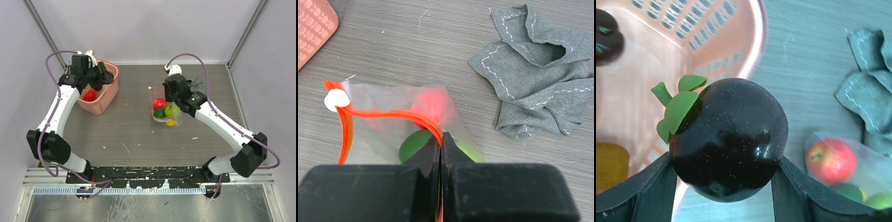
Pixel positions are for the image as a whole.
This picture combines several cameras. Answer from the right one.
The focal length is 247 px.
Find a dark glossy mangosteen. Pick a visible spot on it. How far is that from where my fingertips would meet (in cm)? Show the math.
Where the fingertips would meet: pixel (721, 157), depth ~ 14.9 cm
Dark glossy mangosteen: pixel (729, 138), depth ~ 11.2 cm
Forward = object depth - fingertip depth = 11.2 - 14.9 = -3.7 cm
Right of the fingertips ~ 0.4 cm
Down from the fingertips ~ -1.3 cm
Straight-line distance = sqrt(forward**2 + right**2 + down**2) = sqrt((-3.7)**2 + 0.4**2 + (-1.3)**2) = 3.9 cm
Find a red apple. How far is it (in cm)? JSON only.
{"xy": [831, 160], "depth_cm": 41.6}
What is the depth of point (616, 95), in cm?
34.0
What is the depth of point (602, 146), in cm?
30.4
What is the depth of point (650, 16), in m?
0.326
